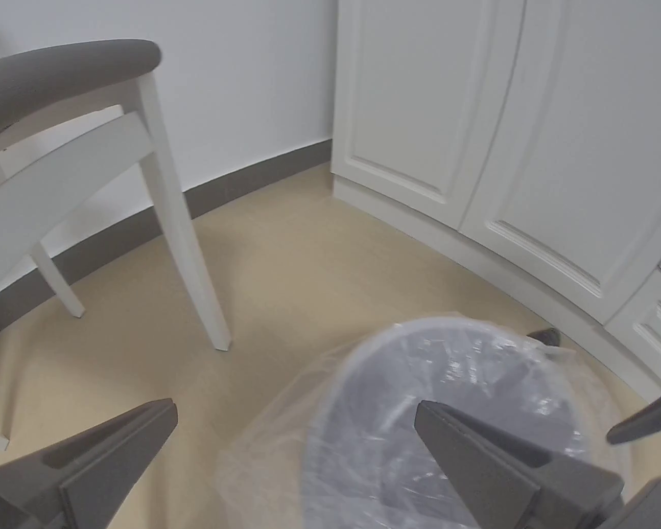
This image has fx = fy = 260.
How far is the surface at <324, 359> to the surface at <298, 91> (mm)?

793 millimetres

Depth of the surface at <258, 485> from the viewer (mm)?

279 millimetres

Between the surface at <376, 184> and the surface at <406, 75>, which is further from where the shot was taken?

the surface at <376, 184>

Which is the closer of the two, the surface at <433, 165> or the surface at <298, 91>?

the surface at <433, 165>

The surface at <242, 302> to the surface at <258, 485>, how far (mm)?

331 millimetres

